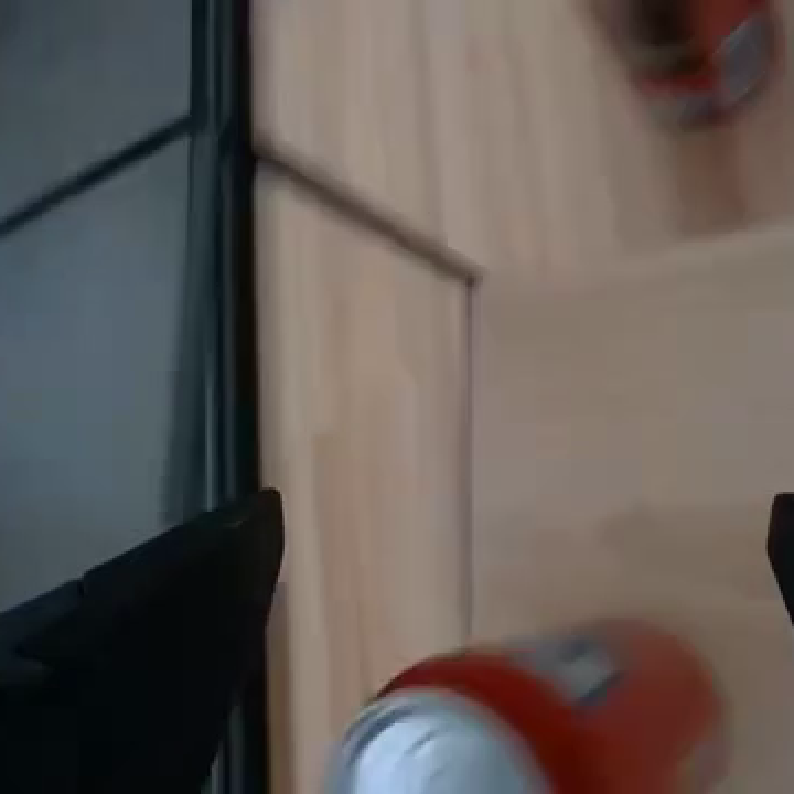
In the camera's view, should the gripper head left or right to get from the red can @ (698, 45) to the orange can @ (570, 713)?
Left
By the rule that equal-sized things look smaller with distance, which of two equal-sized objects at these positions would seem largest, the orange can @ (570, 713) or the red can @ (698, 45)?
The orange can
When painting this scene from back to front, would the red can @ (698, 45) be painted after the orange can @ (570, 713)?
No
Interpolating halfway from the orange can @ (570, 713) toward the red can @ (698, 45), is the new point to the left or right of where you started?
Right
